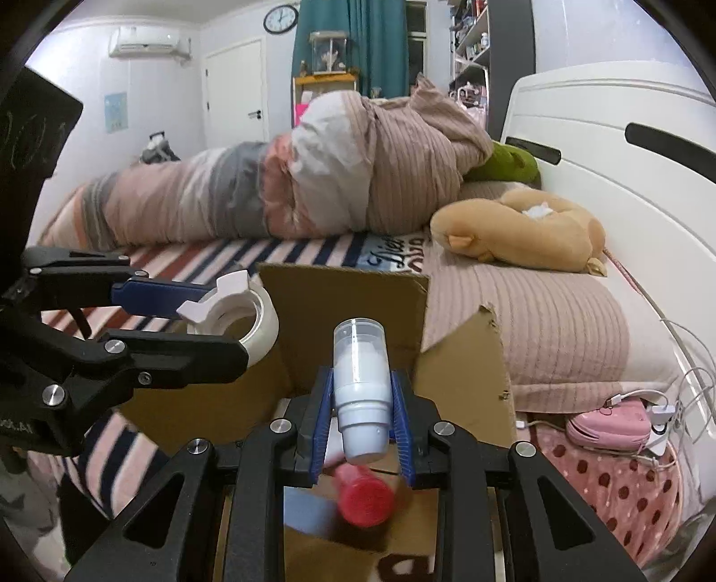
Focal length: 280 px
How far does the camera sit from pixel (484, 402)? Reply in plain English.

12 cm from the camera.

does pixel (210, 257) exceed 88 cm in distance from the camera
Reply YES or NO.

NO.

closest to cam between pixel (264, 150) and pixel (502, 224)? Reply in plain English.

Pixel (502, 224), by the look of it.

